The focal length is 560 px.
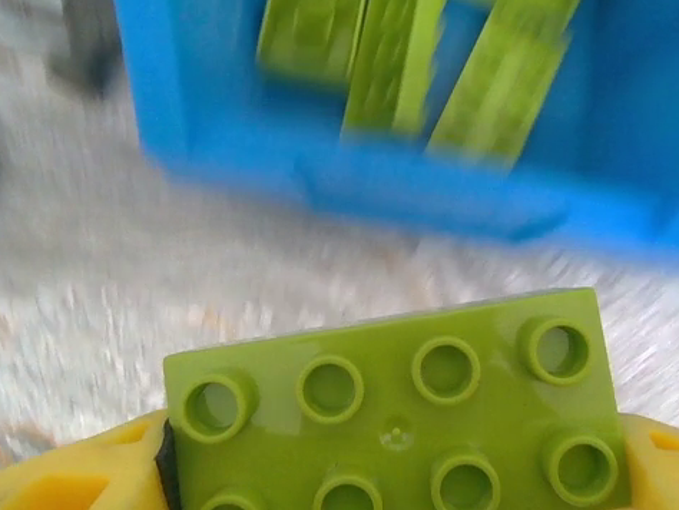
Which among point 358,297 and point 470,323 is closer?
point 470,323

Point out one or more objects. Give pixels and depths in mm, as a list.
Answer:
- blue bin (158, 53): 125 mm
- green brick (393, 431): 79 mm

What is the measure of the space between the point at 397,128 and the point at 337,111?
3.0 centimetres

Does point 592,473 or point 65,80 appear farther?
point 65,80

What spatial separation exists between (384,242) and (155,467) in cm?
13.6

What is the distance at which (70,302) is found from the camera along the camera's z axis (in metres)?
0.197

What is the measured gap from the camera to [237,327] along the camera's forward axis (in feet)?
0.646

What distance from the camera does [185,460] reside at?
0.273ft

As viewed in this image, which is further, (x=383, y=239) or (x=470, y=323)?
(x=383, y=239)

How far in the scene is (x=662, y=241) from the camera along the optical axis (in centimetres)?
14.7

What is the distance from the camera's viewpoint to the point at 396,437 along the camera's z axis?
0.260ft

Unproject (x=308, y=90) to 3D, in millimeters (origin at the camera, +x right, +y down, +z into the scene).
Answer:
(-11, -59, 201)

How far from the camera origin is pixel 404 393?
0.262 feet

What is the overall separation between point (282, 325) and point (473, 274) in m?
0.070

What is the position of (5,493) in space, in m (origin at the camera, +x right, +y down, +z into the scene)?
(-0.040, 0.028, 0.071)

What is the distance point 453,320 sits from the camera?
0.265 ft

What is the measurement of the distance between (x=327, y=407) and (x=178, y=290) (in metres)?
0.129

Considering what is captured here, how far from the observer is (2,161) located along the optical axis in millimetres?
203
